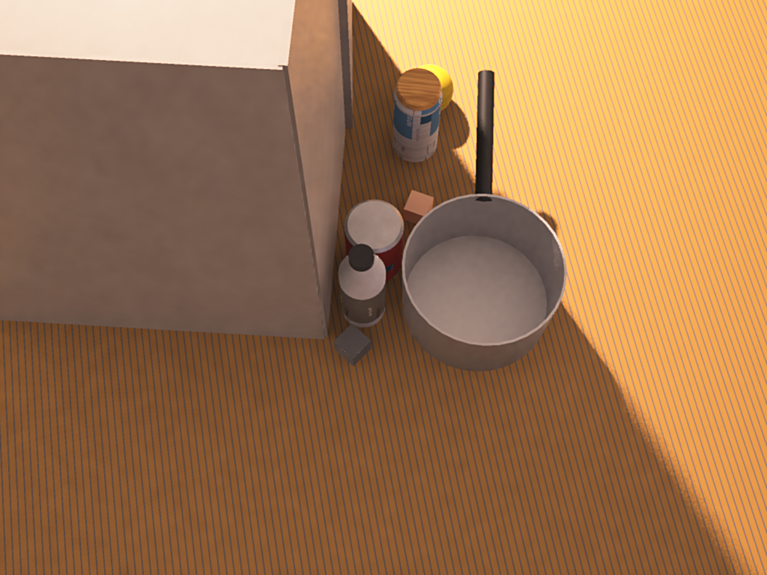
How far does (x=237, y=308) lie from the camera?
1150 millimetres

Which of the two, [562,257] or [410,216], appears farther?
[410,216]

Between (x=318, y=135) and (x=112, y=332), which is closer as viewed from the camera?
(x=318, y=135)

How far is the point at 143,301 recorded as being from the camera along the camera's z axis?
114.8 cm

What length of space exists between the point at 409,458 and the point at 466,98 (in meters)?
0.531

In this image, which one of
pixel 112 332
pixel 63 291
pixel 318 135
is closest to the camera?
pixel 318 135

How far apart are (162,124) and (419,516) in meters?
0.610

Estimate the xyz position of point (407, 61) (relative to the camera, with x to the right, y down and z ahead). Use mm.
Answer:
(36, -333, 1401)

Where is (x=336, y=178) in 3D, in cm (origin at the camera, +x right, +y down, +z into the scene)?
(-6.1, -14.2, 123.7)

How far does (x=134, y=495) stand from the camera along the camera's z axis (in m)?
1.164

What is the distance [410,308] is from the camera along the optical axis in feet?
3.833

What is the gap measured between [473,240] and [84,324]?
20.71 inches

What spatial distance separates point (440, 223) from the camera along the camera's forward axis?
123.1 centimetres

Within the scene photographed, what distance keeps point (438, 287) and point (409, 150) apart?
196 millimetres

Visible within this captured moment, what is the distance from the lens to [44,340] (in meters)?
1.237

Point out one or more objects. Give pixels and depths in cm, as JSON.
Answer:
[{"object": "pot", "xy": [481, 269], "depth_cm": 127.4}, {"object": "bottle", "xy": [362, 286], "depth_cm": 112.8}]

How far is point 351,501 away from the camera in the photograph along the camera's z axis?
3.816 ft

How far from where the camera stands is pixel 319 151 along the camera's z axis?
0.971 metres
